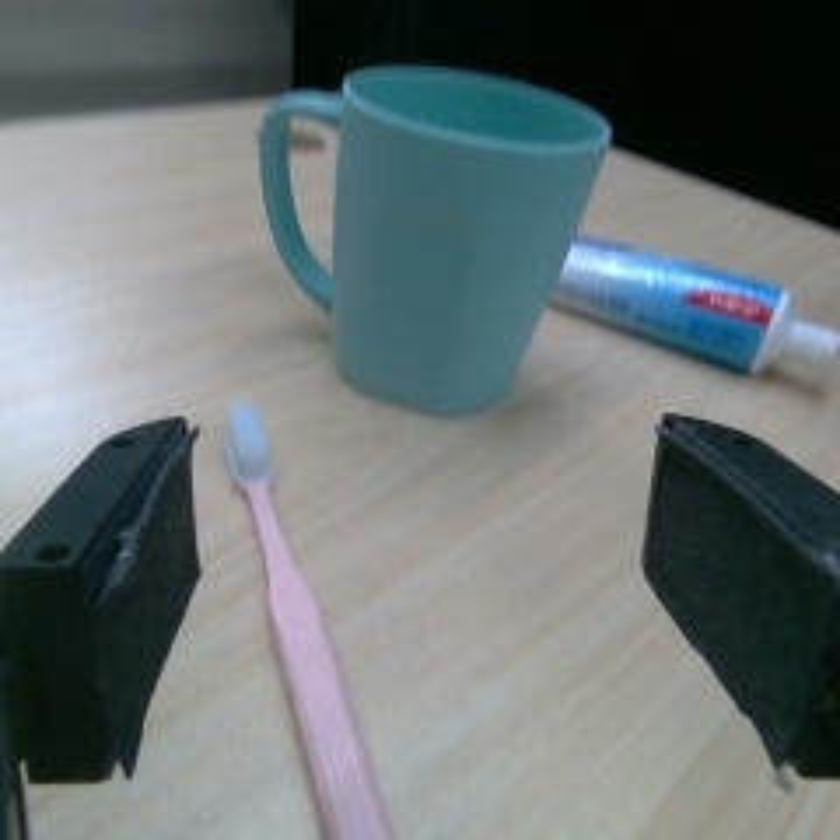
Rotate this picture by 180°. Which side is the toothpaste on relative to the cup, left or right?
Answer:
left
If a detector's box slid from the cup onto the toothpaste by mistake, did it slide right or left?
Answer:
right
